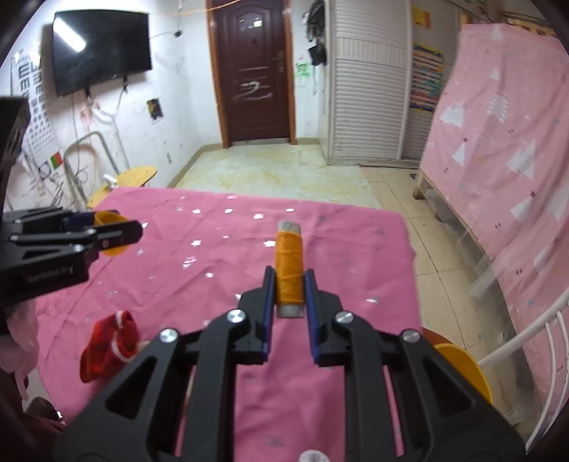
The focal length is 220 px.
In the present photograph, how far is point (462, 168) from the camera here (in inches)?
38.67

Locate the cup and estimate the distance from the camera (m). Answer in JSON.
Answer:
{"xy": [109, 217], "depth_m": 0.145}

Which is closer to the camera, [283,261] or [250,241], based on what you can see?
[283,261]

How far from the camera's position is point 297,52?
1.775 metres

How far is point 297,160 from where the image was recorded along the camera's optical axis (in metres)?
2.126

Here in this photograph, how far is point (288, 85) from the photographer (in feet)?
6.674

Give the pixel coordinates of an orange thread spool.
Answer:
[288,270]

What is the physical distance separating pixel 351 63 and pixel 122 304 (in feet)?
6.510

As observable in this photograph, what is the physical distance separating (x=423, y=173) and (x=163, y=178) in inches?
84.05

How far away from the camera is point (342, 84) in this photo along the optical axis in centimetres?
151.8

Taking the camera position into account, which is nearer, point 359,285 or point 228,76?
point 359,285

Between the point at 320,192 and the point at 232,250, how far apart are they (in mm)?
1490

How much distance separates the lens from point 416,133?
178.5 centimetres

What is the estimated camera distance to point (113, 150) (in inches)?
39.89

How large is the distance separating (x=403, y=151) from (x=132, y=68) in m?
2.479

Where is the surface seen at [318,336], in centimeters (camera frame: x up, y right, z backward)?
(-4.1, 1.1, -7.2)

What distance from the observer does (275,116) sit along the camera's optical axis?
7.625 feet

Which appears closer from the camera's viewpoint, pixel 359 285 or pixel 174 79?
pixel 359 285

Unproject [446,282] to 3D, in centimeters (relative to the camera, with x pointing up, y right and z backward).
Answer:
(-33.2, 90.0, -97.6)
